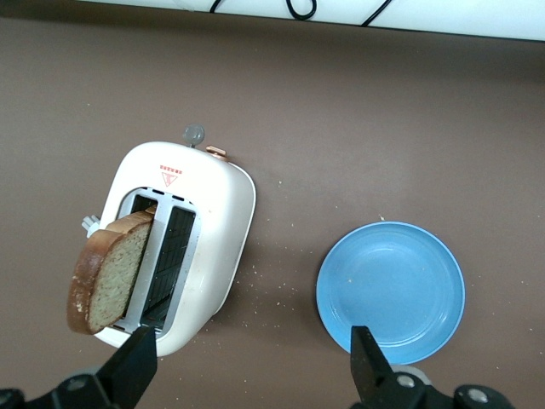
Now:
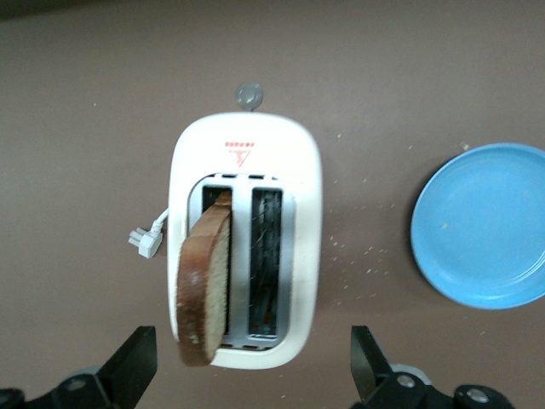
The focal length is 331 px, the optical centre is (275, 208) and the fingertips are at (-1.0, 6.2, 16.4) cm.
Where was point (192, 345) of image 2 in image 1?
[77, 312]
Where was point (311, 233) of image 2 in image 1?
[208, 252]
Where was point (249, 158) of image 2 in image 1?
[175, 182]
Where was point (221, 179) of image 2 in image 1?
[152, 192]
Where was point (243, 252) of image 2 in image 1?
[154, 255]
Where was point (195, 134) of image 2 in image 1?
[140, 153]
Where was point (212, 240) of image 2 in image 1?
[119, 236]
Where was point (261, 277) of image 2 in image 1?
[164, 279]
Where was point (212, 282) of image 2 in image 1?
[110, 268]
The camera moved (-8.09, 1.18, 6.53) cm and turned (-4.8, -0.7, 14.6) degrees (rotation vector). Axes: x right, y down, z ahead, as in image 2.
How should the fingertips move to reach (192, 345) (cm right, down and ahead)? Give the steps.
Match in image 1: (77, 312)
Lens distortion: small
Corrected for the turn = (77, 312) rotated by (4.8, 0.7, -14.6) degrees = (116, 326)
Disparity in x = 116 − 192 = -76 px
Pixels from centre = 116 − 275 = -159 px
Depth = (focal length × move right − pixels from centre × move ahead) / disparity = (331 × (-8.09) − (-159) × 6.53) / (-76) = (-2677.79 − (-1038.27)) / (-76) = -1639.52 / (-76) = 21.6 cm
Right of the camera = (x − centre x) × depth / focal length = (192 − 275) × 21.6 / 331 = -5.4 cm
Down from the camera = (y − centre y) × depth / focal length = (345 − 208) × 21.6 / 331 = 8.9 cm
From the fingertips = (right, down, depth) − fingertips = (-5.4, 8.9, 21.6) − (-1.0, 6.2, 16.4) = (-4.4, 2.7, 5.2) cm
Would closing now pinch that exact spot? no
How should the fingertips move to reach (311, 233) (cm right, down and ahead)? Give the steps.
Match in image 1: (208, 252)
Lens distortion: small
Corrected for the turn = (208, 252) rotated by (4.8, 0.7, -14.6) degrees = (222, 239)
Disparity in x = 222 − 311 = -89 px
Pixels from centre = 222 − 275 = -53 px
Depth = (focal length × move right − pixels from centre × move ahead) / disparity = (331 × (-8.09) − (-53) × 6.53) / (-89) = (-2677.79 − (-346.09)) / (-89) = -2331.7 / (-89) = 26.2 cm
Right of the camera = (x − centre x) × depth / focal length = (311 − 275) × 26.2 / 331 = 2.8 cm
Down from the camera = (y − centre y) × depth / focal length = (233 − 208) × 26.2 / 331 = 2.0 cm
From the fingertips = (right, down, depth) − fingertips = (2.8, 2.0, 26.2) − (-1.0, 6.2, 16.4) = (3.8, -4.2, 9.8) cm
Would closing now pinch that exact spot? no
